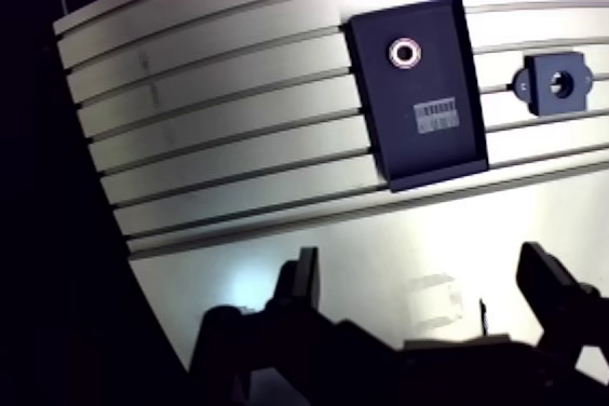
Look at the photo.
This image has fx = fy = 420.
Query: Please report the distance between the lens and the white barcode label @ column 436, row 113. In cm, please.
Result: Approx. 47.3 cm
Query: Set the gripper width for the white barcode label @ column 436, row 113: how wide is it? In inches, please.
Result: Approx. 1.4 in
